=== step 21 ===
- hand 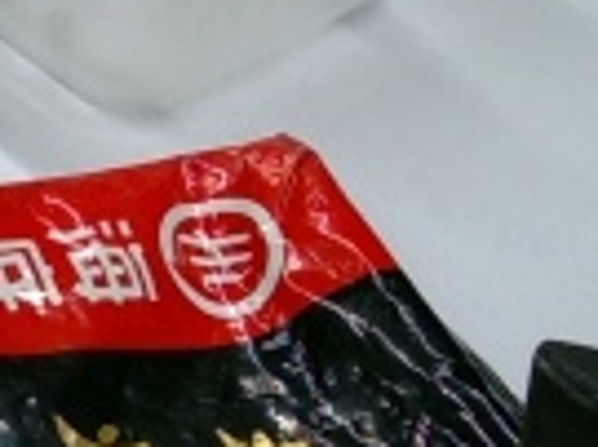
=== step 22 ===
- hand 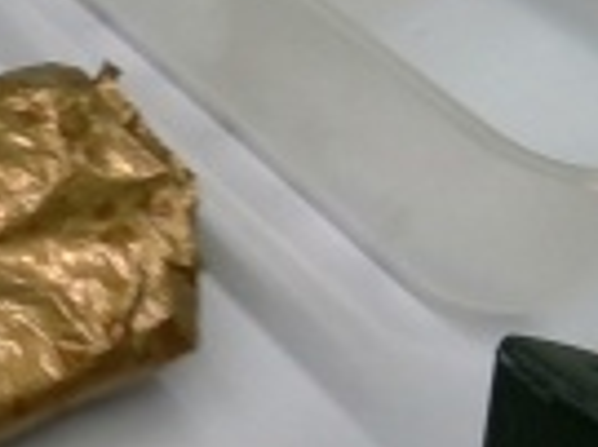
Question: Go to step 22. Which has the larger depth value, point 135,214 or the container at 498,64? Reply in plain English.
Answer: Ranking point 135,214 and the container at 498,64 by depth, the farther comes out as the container at 498,64.

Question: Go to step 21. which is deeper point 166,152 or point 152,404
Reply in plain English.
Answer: In terms of distance to the camera, between point 166,152 and point 152,404 the larger belongs to point 166,152.

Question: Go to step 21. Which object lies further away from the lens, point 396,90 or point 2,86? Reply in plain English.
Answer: Of point 396,90 and point 2,86, the camera is farther from point 396,90.

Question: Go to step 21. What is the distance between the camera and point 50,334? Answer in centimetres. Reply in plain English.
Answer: Point 50,334 lies at roughly 15.8 cm from the camera.

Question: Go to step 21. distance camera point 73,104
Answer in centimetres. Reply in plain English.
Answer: Point 73,104 sits 25.3 cm from the camera.

